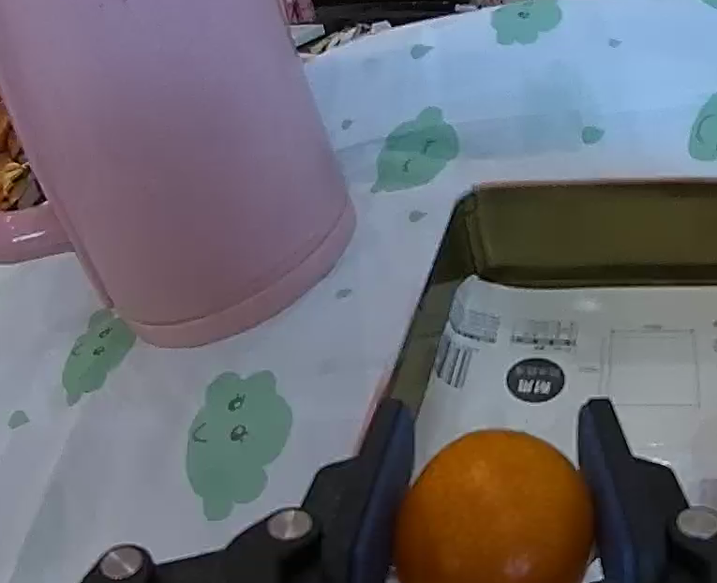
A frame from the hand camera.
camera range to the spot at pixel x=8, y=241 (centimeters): 23
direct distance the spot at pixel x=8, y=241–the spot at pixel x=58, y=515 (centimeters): 12
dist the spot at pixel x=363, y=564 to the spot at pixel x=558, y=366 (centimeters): 12
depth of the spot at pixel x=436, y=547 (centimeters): 9
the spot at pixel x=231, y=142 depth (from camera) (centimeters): 22
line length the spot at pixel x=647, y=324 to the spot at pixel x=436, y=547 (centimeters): 13
